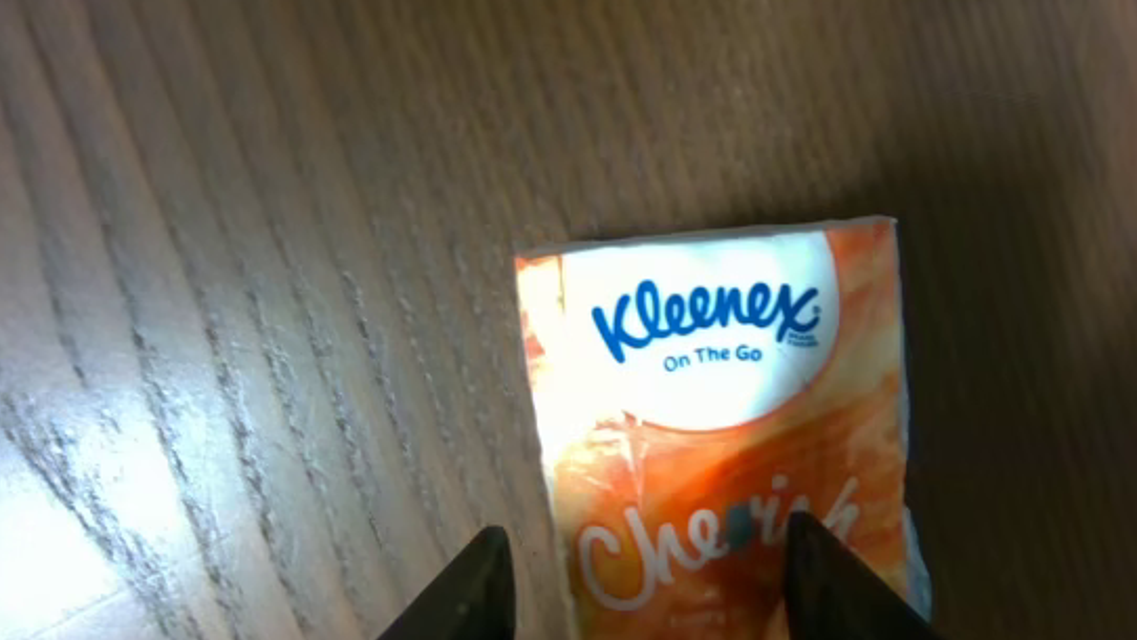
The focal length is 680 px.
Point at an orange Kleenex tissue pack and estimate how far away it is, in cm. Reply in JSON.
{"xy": [714, 340], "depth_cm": 8.6}
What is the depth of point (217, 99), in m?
0.103
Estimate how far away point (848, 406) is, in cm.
9.1
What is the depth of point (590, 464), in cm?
8.7
